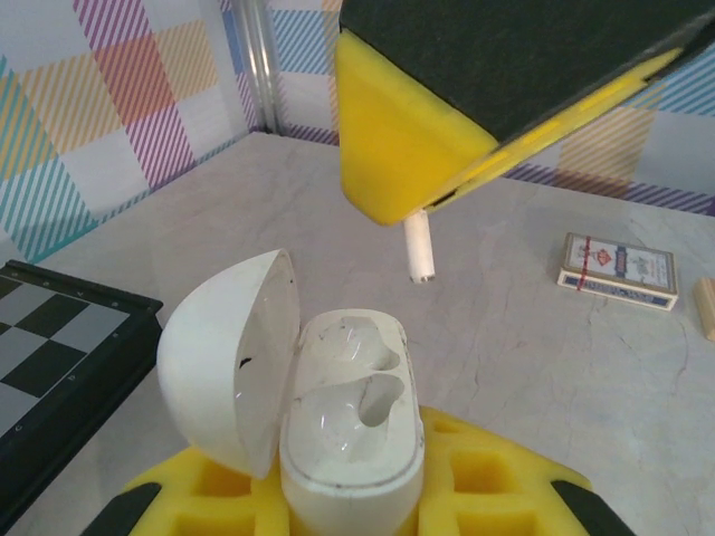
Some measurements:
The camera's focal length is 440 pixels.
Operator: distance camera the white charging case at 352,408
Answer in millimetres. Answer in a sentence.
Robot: It's about 63 mm away.
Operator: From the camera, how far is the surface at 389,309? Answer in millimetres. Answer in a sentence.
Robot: Its depth is about 380 mm.
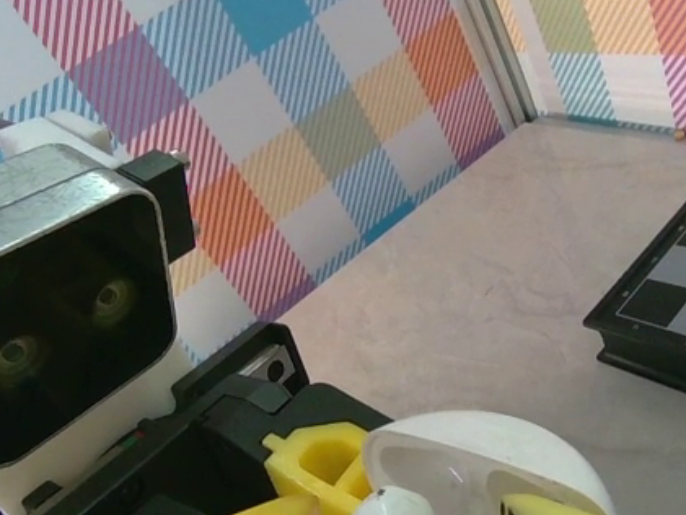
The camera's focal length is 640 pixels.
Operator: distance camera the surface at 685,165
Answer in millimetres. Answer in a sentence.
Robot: It's about 613 mm away.
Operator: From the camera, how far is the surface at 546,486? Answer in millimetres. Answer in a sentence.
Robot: Its depth is about 92 mm.
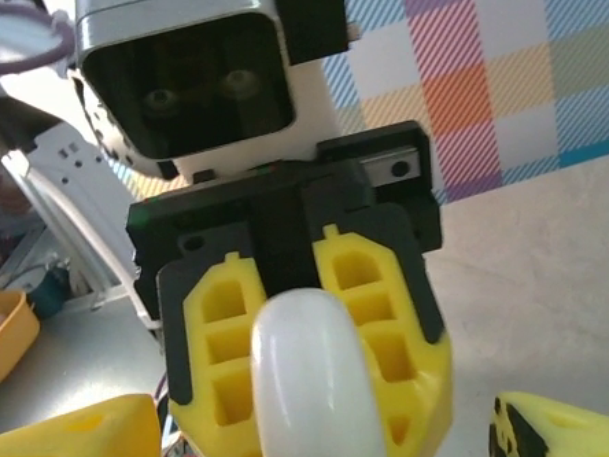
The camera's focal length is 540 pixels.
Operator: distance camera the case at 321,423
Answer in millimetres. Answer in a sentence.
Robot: It's about 83 mm away.
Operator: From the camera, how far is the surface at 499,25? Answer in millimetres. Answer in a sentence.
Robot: Its depth is about 692 mm.
